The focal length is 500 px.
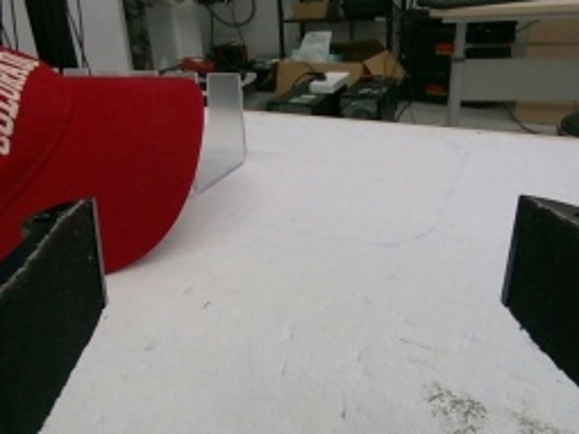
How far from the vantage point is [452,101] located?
1793 mm

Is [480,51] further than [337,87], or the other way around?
[480,51]

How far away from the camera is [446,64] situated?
9.007 ft

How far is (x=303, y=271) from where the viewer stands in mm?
240

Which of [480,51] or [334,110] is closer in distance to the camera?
[334,110]

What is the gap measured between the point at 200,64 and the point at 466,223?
9.755ft

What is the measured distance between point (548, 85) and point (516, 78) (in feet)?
0.343

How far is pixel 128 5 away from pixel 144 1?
0.104 m

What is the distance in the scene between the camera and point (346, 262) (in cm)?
24.7

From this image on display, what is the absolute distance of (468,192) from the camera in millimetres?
310

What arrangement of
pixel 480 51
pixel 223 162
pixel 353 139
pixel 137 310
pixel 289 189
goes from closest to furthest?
pixel 137 310
pixel 289 189
pixel 223 162
pixel 353 139
pixel 480 51

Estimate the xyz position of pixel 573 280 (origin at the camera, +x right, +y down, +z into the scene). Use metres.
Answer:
(0.046, 0.010, 0.085)

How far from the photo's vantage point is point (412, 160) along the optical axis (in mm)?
362

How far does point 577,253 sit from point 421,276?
153mm

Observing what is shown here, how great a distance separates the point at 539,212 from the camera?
0.094 metres

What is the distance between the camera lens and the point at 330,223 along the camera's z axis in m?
0.282

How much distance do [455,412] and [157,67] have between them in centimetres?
330.5

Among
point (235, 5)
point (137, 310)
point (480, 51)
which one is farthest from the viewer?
point (235, 5)

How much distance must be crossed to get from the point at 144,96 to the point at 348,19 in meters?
2.968

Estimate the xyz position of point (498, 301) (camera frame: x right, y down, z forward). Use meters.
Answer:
(0.087, 0.035, 0.215)

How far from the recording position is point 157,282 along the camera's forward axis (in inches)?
9.29

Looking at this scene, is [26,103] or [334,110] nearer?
[26,103]

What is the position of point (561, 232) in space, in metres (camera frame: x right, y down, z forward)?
(0.046, 0.003, 0.088)
